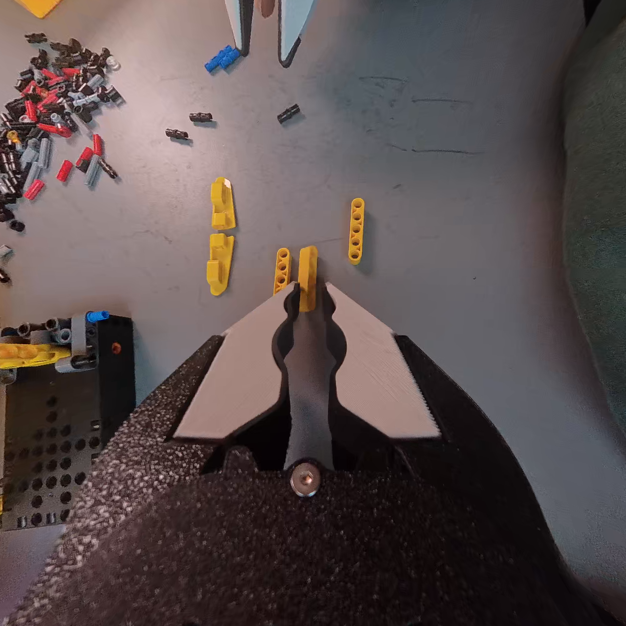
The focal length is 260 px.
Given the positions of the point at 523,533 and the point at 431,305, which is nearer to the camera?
the point at 523,533

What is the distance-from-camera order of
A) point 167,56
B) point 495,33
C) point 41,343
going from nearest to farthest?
point 41,343, point 495,33, point 167,56

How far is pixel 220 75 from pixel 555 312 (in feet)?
0.894

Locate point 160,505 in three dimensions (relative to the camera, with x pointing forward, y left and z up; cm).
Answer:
(4.8, 2.8, -3.5)

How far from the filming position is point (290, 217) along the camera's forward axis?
17.1 cm

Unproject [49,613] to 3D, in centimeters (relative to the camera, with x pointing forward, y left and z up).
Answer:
(3.9, 3.9, -4.4)

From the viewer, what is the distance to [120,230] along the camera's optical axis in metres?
0.183

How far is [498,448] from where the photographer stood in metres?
0.062

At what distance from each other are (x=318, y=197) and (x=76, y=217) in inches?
6.88

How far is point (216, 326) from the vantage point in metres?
0.164

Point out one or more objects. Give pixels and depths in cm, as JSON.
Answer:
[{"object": "yellow beam", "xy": [307, 271], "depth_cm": 15.4}, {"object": "dark green cushion", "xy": [599, 237], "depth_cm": 12.2}]

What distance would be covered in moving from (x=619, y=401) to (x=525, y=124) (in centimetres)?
16.3

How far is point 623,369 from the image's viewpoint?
4.47 inches

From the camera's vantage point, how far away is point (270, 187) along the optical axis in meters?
0.176

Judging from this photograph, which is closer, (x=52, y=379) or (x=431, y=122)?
(x=52, y=379)

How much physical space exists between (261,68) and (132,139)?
10.8cm

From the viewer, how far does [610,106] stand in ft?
0.409

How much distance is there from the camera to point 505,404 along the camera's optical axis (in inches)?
5.46
